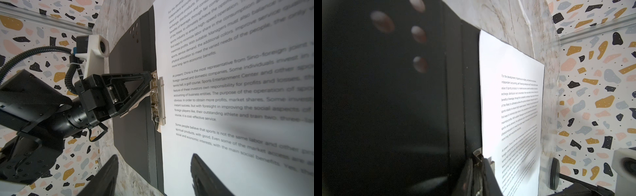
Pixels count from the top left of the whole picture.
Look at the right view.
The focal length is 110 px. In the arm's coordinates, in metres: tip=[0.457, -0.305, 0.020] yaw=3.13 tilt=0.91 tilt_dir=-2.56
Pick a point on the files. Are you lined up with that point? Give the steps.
Files: pixel (509, 84)
Going straight down, the gripper lands at: (475, 166)
Offset right in the picture ≈ 0.065 m
Offset up in the picture ≈ 0.073 m
Picture right, in the arm's axes = (cos(yaw), sin(yaw)) = (cos(3.13), sin(3.13)) = (-1.000, 0.012)
Picture up, in the arm's axes = (-sin(yaw), cos(yaw)) = (-0.012, -1.000)
Move = offset right * picture right + offset up * picture up = 0.065 * (-1.000, 0.012) + 0.073 * (-0.012, -1.000) = (-0.066, -0.072) m
Goal = tip + move = (0.457, -0.305) + (-0.066, -0.072) = (0.391, -0.377) m
Distance to move = sqrt((-0.066)^2 + (-0.072)^2) = 0.098 m
Lined up (within 0.02 m)? 0.098 >= 0.02, so no
